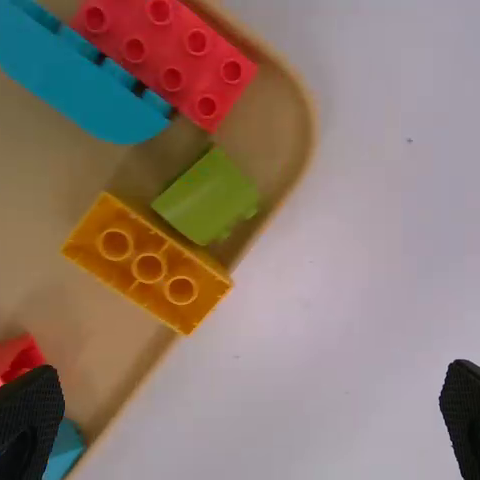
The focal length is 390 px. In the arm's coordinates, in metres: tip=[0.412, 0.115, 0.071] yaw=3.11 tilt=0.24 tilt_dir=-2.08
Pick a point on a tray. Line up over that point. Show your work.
Tray: pixel (1, 220)
Spot straight below the gripper: (231, 284)
Gap right in the picture ≈ -0.099 m
Gap up in the picture ≈ 0.026 m
Picture right, in the arm's axes = (cos(yaw), sin(yaw)) = (cos(3.11), sin(3.11)) = (-1.000, 0.032)
Picture up, in the arm's axes = (-sin(yaw), cos(yaw)) = (-0.032, -1.000)
Move = gap right × picture right + gap up × picture up = -0.099 × (-1.000, 0.032) + 0.026 × (-0.032, -1.000) = (0.098, -0.029) m
Goal = tip + move = (0.412, 0.115) + (0.098, -0.029) = (0.510, 0.086) m
Distance to move = √(0.098² + (-0.029)²) = 0.102 m
Lined up already (within 0.02 m)? 0.102 ≥ 0.02, so no
